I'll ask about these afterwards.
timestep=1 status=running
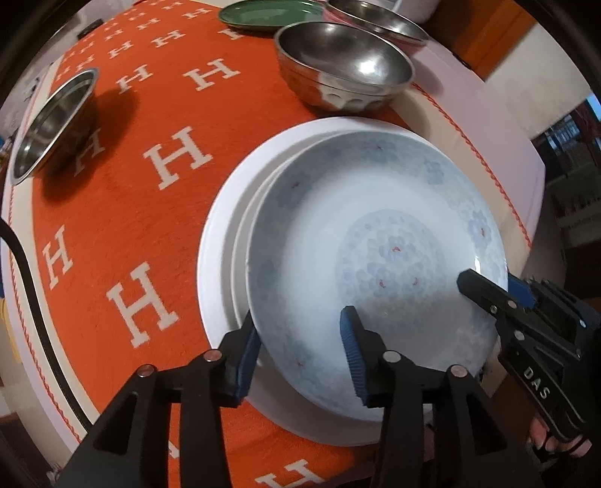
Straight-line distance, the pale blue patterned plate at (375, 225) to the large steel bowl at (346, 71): 151 millimetres.
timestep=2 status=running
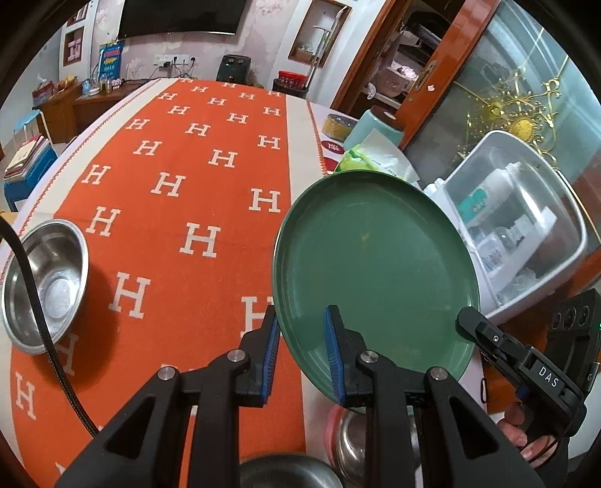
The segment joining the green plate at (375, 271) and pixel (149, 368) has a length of 220 millimetres.
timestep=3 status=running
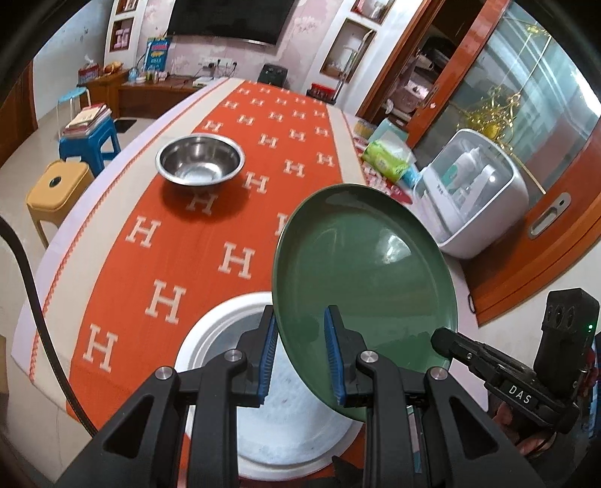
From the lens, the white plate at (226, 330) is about 240 millimetres away.
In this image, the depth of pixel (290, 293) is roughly 126 millimetres.
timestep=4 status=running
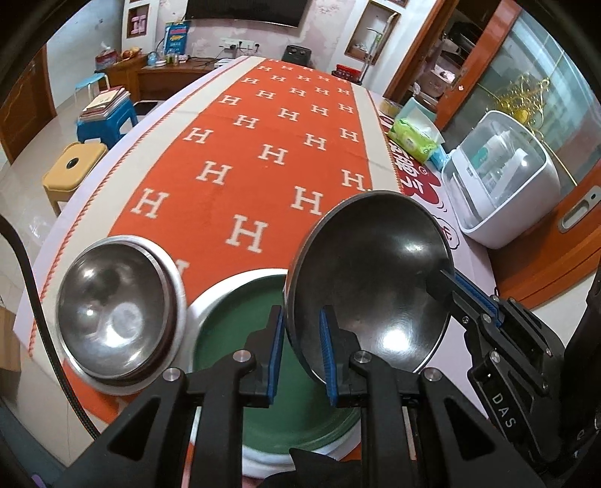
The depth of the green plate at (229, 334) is 194 millimetres.
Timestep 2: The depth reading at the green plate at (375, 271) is 156 millimetres.
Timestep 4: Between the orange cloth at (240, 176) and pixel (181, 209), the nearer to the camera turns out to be pixel (181, 209).
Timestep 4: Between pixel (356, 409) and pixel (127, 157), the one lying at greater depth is pixel (127, 157).
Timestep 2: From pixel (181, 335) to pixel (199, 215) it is 154 millimetres.
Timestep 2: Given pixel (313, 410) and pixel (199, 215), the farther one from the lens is pixel (199, 215).
